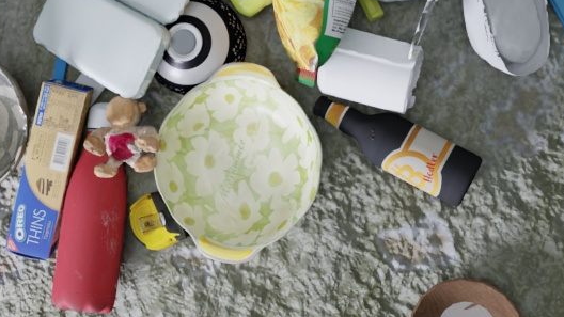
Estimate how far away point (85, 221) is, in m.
1.099
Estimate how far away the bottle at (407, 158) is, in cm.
104.6
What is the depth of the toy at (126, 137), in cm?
109.7
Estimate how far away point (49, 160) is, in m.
1.128
